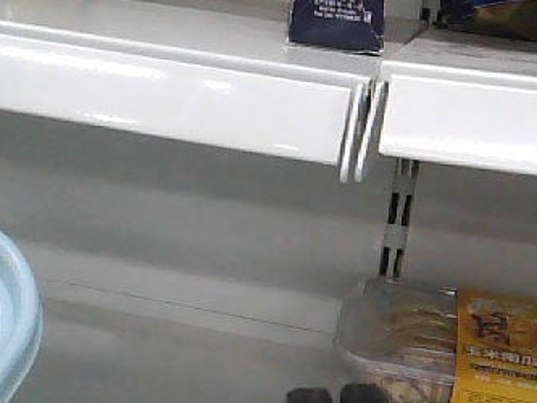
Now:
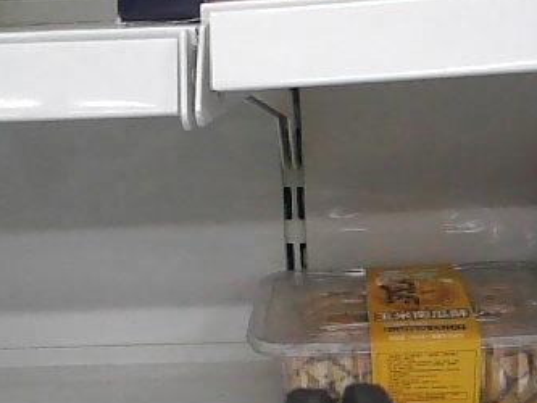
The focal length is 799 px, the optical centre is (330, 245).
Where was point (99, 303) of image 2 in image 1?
[192, 266]
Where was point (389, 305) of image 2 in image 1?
[478, 339]
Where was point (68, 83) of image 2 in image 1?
[236, 113]
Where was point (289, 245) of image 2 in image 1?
[386, 249]
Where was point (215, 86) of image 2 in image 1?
[382, 149]
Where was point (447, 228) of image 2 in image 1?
out of view
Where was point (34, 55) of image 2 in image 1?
[209, 80]
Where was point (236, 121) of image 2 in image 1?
hidden
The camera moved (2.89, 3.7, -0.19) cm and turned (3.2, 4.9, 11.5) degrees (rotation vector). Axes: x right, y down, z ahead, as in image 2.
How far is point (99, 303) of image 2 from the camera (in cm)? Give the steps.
Same point in image 1: (192, 266)
Lens distortion: small
Without the rotation = (192, 266) rotated by (-3.2, -4.9, -11.5) degrees = (132, 346)
Shift in y = 346 - 303 = 43 px
Pixels from centre = 346 - 245 = 101 px
Depth = (focal length × move down - pixels from centre × move ahead) / shift = (799 × 3.7 - 101 × (-0.19)) / 43 = (2956.3 - (-19.19)) / 43 = 2975.49 / 43 = 69.2 cm
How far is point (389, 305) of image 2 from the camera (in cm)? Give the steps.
Same point in image 1: (478, 339)
Lens distortion: small
Without the rotation = (478, 339) rotated by (-3.2, -4.9, -11.5) degrees = (430, 358)
Shift in y = 358 - 305 = 53 px
Pixels from centre = 358 - 245 = 113 px
Depth = (focal length × move down - pixels from centre × move ahead) / shift = (799 × 3.7 - 113 × (-0.19)) / 53 = (2956.3 - (-21.47)) / 53 = 2977.77 / 53 = 56.2 cm
